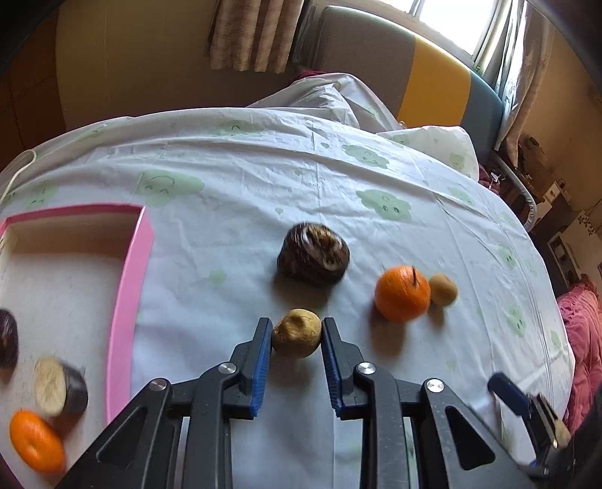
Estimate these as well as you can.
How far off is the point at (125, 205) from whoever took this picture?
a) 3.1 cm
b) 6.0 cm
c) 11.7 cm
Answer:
c
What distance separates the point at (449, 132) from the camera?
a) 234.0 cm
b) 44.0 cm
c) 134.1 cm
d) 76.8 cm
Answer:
b
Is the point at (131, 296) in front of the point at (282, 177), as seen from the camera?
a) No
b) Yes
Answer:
b
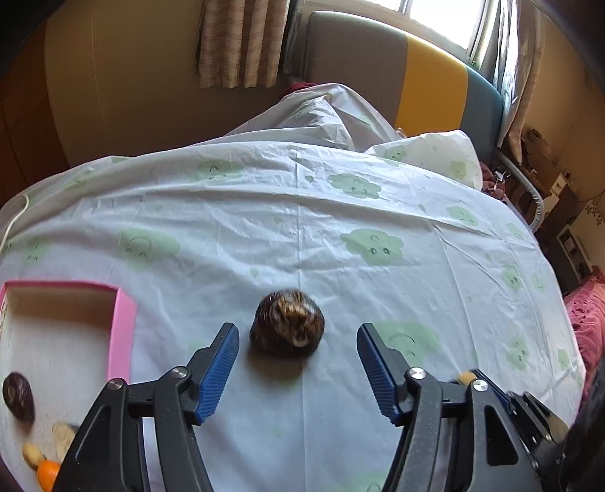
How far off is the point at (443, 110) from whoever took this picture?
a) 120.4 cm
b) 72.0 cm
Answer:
b
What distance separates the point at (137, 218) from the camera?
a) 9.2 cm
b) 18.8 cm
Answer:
b
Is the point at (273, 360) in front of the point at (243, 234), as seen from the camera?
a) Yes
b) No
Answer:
a
